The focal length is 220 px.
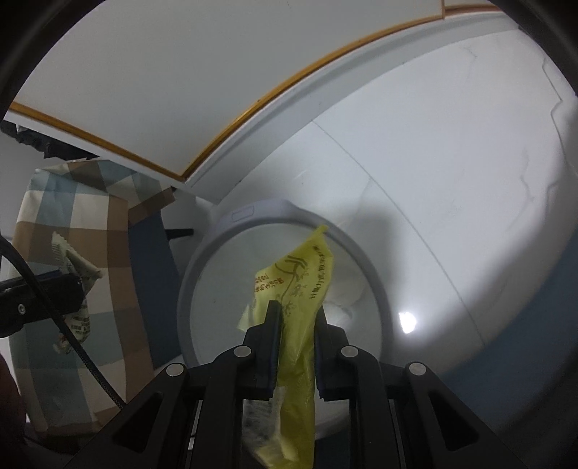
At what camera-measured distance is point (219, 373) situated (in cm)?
6.6

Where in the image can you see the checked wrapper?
[91, 279]

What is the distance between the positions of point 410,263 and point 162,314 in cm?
39.6

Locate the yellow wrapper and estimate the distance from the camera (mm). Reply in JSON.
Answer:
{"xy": [299, 284], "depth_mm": 115}

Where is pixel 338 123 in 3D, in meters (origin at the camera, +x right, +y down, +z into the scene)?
(0.094, -0.274, 0.419)

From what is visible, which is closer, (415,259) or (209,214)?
(415,259)

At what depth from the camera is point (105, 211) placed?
246 mm

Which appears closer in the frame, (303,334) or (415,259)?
(303,334)

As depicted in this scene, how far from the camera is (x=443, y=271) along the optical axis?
1.017 ft

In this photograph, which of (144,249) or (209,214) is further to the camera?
(209,214)

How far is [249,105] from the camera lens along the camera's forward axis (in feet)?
1.113

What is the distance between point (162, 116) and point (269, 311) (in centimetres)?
35.1

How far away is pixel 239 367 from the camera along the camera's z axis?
0.236ft

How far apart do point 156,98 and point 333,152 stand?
1.130ft

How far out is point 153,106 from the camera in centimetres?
23.6

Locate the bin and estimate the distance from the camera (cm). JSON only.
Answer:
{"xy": [274, 213], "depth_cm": 17.7}

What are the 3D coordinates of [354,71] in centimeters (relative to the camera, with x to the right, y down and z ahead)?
(13.1, -38.8, 35.4)

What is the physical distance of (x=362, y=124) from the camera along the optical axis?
0.397 m

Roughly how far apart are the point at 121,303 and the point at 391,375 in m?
0.284

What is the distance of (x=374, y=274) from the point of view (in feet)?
0.460
